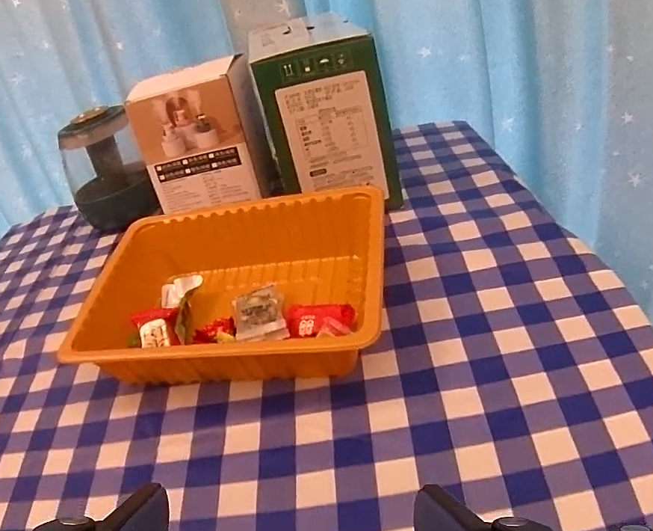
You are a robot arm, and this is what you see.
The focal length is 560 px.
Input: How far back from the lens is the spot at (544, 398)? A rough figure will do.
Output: That's 38 centimetres.
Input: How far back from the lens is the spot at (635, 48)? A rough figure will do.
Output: That's 73 centimetres.
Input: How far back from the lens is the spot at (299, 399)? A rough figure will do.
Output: That's 43 centimetres.
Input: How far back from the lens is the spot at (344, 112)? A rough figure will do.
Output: That's 58 centimetres.
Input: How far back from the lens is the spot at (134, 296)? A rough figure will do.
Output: That's 54 centimetres.
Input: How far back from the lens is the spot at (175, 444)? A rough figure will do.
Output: That's 41 centimetres.
